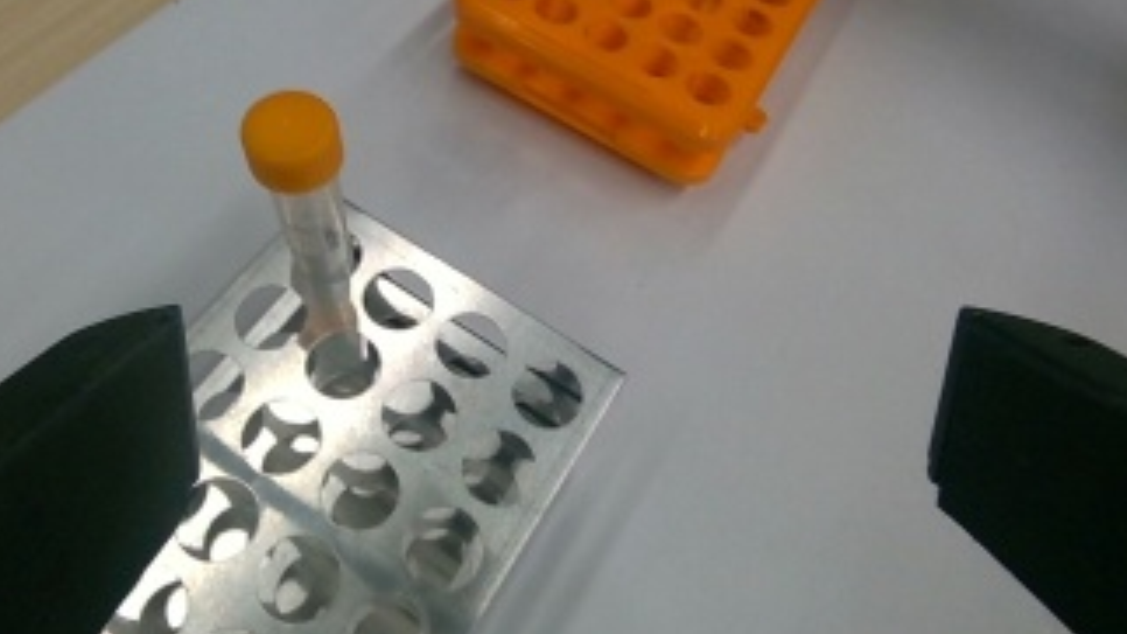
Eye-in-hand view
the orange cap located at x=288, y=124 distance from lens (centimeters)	16.1
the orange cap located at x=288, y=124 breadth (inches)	0.8
